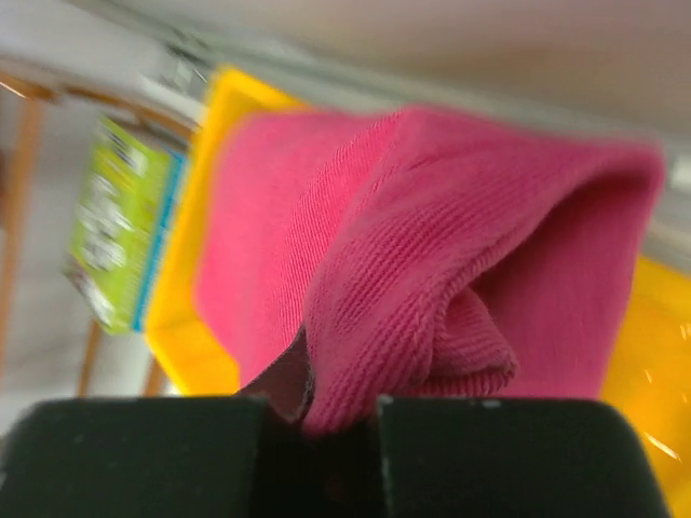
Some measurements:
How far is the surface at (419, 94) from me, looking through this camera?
27.4 centimetres
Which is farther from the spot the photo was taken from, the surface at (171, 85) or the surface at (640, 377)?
The surface at (171, 85)
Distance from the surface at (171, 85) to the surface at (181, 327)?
26.6 centimetres
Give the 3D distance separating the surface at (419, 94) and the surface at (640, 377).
20.1 centimetres
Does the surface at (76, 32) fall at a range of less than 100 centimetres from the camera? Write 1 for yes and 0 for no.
1
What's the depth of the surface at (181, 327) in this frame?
38.6 centimetres
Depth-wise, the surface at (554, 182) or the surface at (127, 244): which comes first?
The surface at (554, 182)
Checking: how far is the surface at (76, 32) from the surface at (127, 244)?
24.1 centimetres
